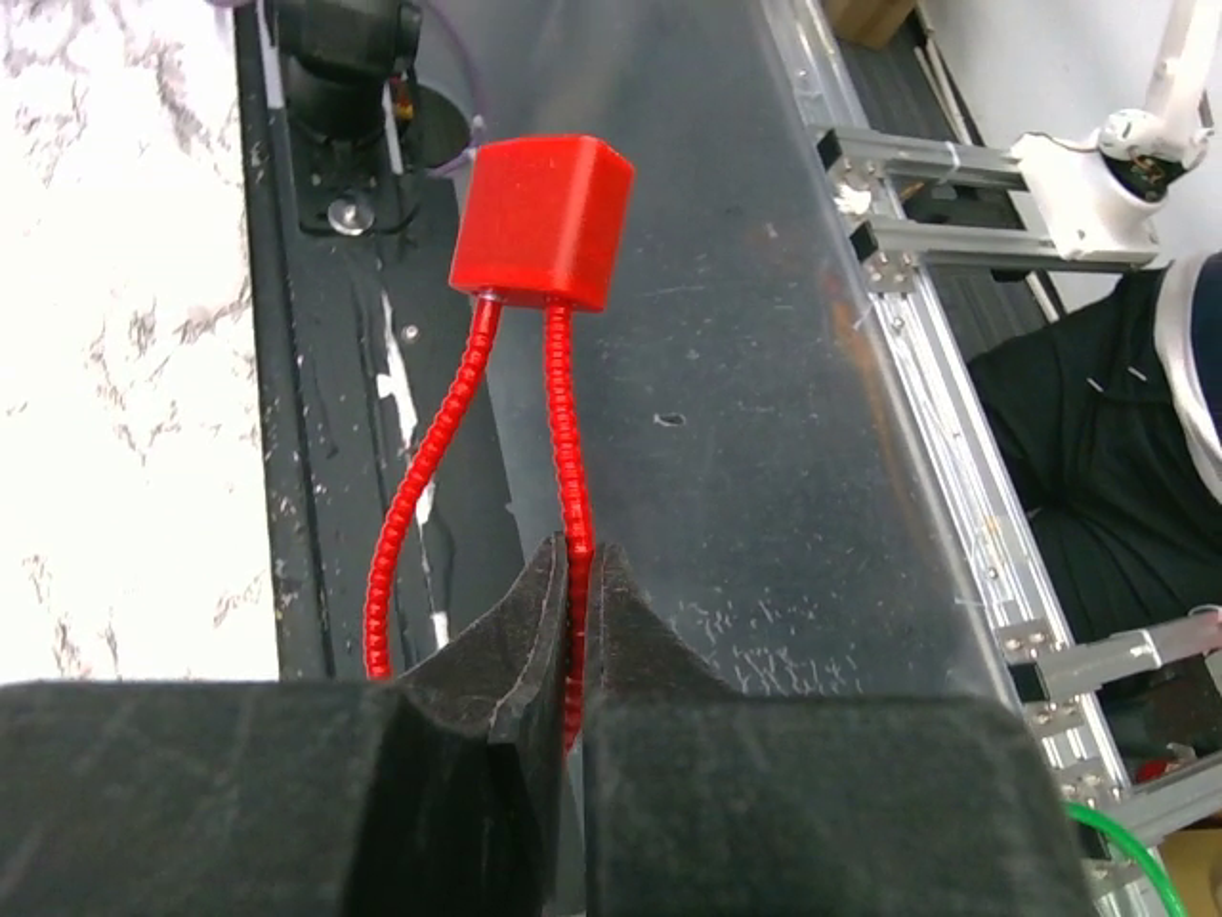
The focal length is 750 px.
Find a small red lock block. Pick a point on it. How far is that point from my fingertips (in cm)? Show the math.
Where the fingertips would meet: pixel (583, 562), depth ≈ 14.9 cm
Small red lock block: pixel (545, 214), depth ≈ 13.9 cm
Ahead = object depth - fingertip depth = 13.9 - 14.9 = -1.0 cm
Right of the fingertips ≈ -0.7 cm
Down from the fingertips ≈ -6.6 cm
Total distance = sqrt(ahead^2 + right^2 + down^2) = sqrt((-1.0)^2 + (-0.7)^2 + (-6.6)^2) = 6.7 cm
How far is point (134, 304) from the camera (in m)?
0.455
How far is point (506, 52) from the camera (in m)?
0.642
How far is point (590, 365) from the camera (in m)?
0.558
